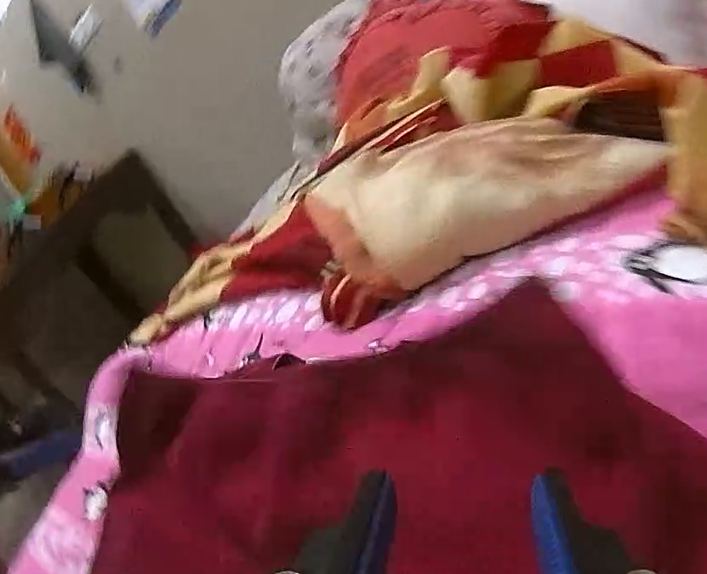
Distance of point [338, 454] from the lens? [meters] 0.246
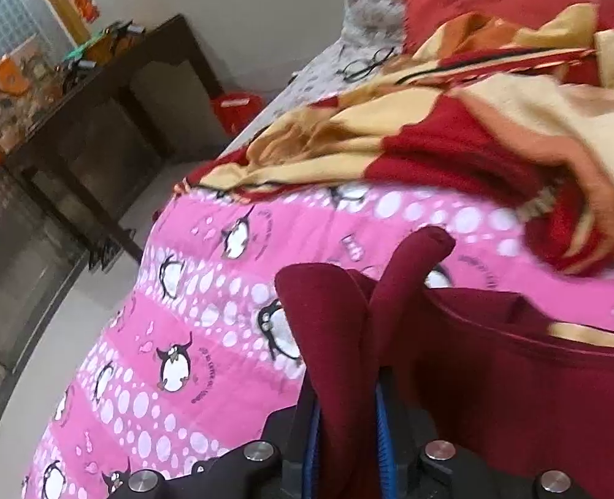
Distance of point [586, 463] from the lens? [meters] 0.115
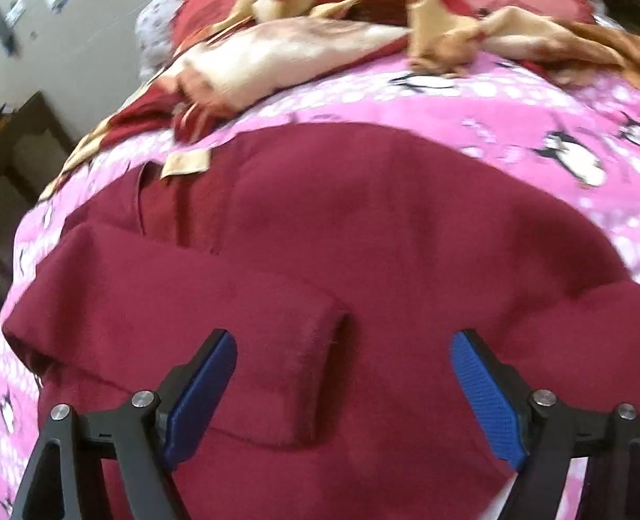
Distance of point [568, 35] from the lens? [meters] 0.204
